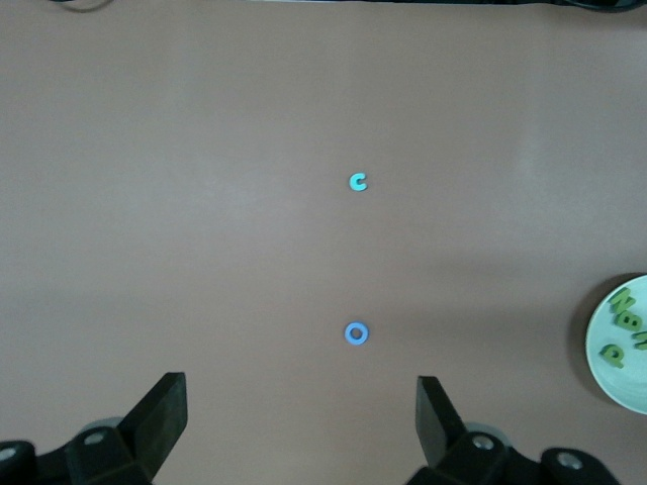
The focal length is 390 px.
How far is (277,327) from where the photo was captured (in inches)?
23.10

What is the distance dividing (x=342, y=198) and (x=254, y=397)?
329 mm

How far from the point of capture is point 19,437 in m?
0.62

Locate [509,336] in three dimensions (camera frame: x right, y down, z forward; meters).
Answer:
(0.266, 0.132, 0.570)

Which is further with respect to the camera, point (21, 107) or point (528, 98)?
point (21, 107)

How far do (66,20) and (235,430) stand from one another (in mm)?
669

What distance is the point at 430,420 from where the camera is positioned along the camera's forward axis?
12.9cm

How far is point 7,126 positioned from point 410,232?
24.87 inches

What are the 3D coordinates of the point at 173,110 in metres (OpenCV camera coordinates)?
(-0.228, -0.203, 0.580)

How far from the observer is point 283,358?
58.8 centimetres

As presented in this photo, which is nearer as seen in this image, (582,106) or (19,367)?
(582,106)

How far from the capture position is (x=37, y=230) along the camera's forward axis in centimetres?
59.9

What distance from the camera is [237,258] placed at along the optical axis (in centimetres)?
58.5

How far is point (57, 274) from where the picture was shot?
1.972ft

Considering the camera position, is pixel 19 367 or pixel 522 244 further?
pixel 19 367

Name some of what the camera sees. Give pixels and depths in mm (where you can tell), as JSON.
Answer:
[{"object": "blue ring letter", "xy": [357, 333]}, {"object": "bare table", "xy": [151, 203], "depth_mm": 588}]

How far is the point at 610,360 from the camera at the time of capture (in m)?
0.55

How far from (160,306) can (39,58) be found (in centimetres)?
41.6
